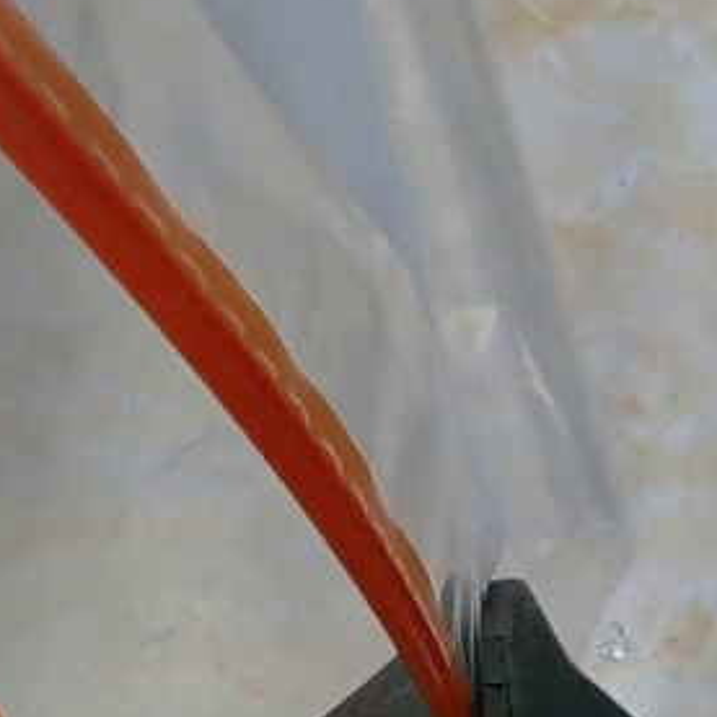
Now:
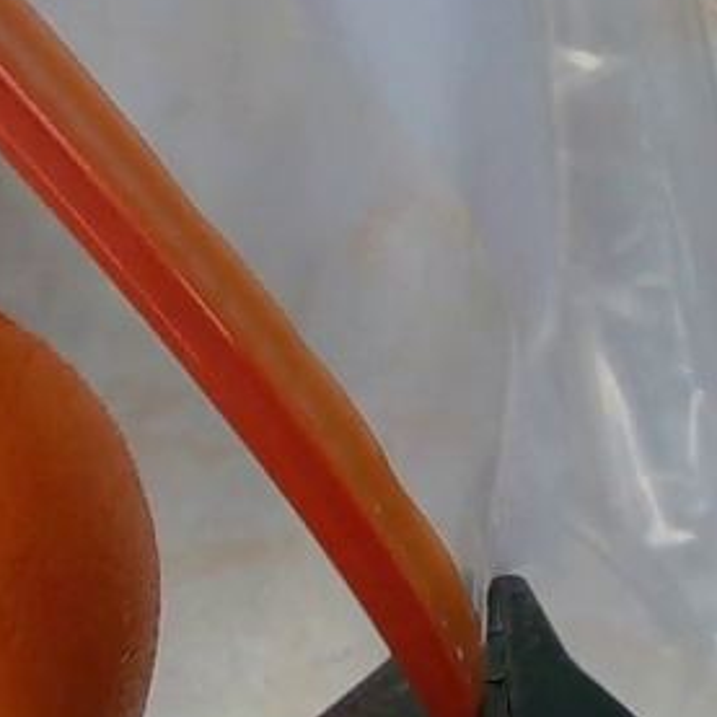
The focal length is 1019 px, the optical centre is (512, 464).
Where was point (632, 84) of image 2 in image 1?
[461, 87]
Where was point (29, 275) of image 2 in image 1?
out of view
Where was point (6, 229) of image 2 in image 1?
out of view
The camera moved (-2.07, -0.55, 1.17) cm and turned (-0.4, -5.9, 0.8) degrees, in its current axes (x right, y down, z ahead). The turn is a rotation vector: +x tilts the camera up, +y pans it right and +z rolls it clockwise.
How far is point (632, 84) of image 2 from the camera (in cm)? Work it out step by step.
In image 1: (461, 87)
Lens distortion: small
With the camera's turn undone = (461, 87) rotated by (0.4, 5.9, -0.8) degrees = (561, 79)
Parallax in x = 561 - 632 = -71 px
Pixels from centre = 561 - 512 = 49 px
Depth = (focal length · move right - pixels from centre · move ahead) / parallax = (1019 · (-2.07) - 49 · 1.17) / (-71) = (-2109.33 - 57.33) / (-71) = -2166.66 / (-71) = 30.5 cm
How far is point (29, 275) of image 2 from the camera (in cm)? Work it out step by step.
In image 1: out of view, so can't triangulate
Estimated depth ≈ 28.5 cm
